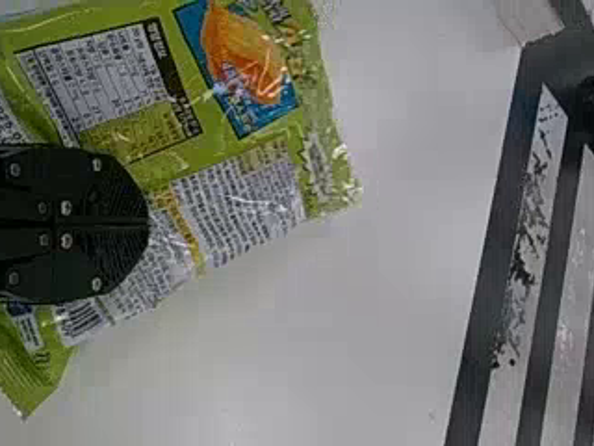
The camera is separated from point (x=522, y=136) by 224.8 cm.
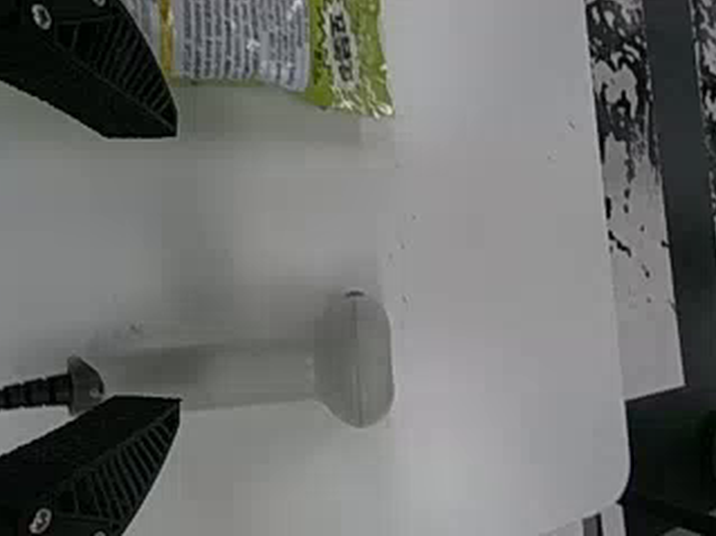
The camera is separated from point (x=701, y=140) by 190.0 cm.
